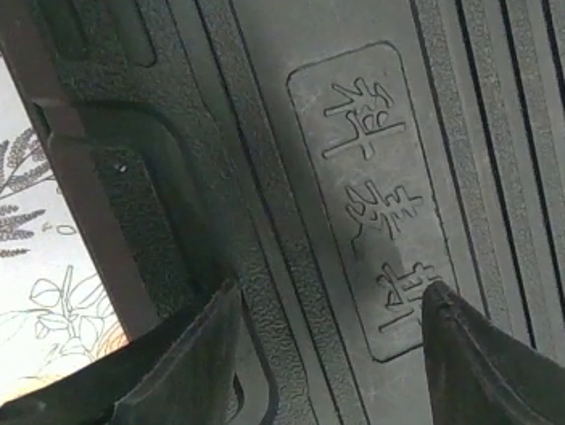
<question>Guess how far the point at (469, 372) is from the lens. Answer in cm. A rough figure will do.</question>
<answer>~10 cm.</answer>
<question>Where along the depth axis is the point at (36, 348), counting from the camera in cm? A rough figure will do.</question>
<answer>~21 cm.</answer>
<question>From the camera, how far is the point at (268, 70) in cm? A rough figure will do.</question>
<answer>~14 cm.</answer>
